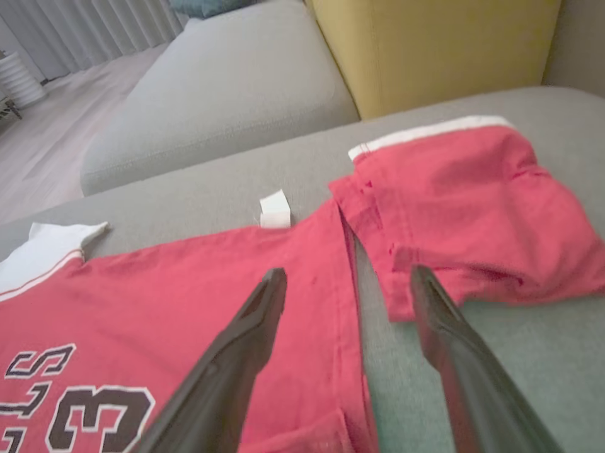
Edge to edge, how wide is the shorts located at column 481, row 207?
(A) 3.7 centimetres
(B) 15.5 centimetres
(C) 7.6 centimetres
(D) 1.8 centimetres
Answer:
(B) 15.5 centimetres
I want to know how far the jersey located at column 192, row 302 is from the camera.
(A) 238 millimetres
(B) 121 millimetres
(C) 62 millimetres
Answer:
(A) 238 millimetres
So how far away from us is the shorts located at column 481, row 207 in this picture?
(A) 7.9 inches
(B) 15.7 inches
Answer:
(A) 7.9 inches
